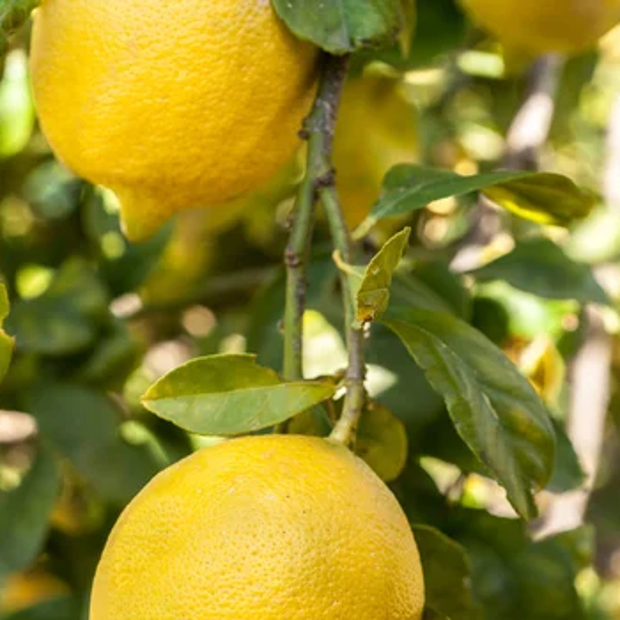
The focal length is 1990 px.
* **camera range to the spot at (x=358, y=503):** 42 centimeters.
* **the lemon @ (x=254, y=606) depth (from camera):** 41 centimeters.
* **measured distance the lemon @ (x=254, y=606) to the fruit stalk @ (x=305, y=208):** 11 centimeters.
